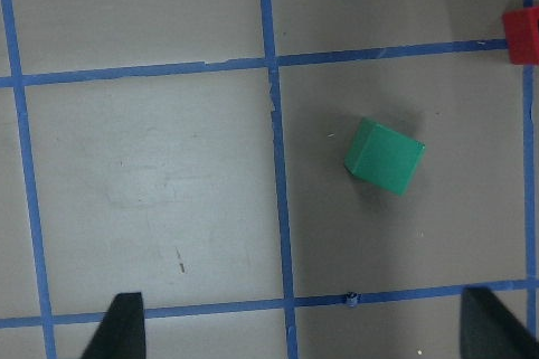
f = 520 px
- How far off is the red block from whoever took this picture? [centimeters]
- 45.8 cm
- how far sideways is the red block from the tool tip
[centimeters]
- 21.9 cm right
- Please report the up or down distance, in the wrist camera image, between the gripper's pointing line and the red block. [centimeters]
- 10.7 cm up
